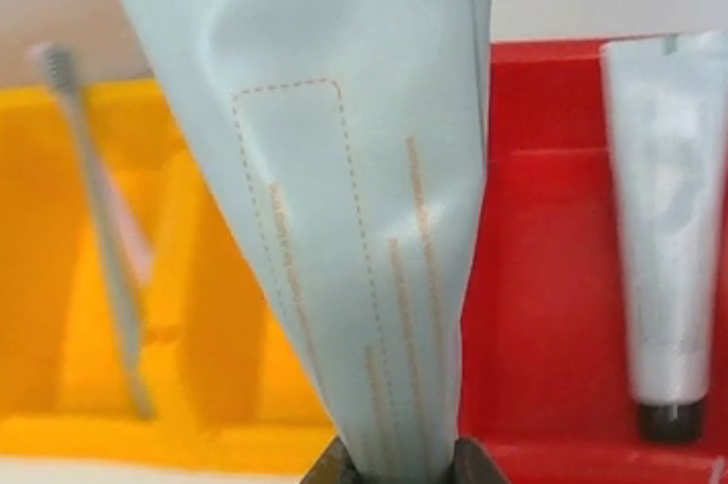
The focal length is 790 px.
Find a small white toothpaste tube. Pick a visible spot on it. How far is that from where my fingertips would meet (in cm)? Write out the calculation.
Where the fingertips would meet: at (409, 455), depth: about 14.9 cm
Small white toothpaste tube: at (672, 84), depth: about 30.2 cm
Forward = object depth - fingertip depth = 30.2 - 14.9 = 15.3 cm
Right of the fingertips: about 10.0 cm
Down from the fingertips: about -12.4 cm
Distance = sqrt(forward^2 + right^2 + down^2) = sqrt(15.3^2 + 10.0^2 + (-12.4)^2) = 22.1 cm
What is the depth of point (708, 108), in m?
0.298
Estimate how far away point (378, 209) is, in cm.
10.5
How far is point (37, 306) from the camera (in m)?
0.413
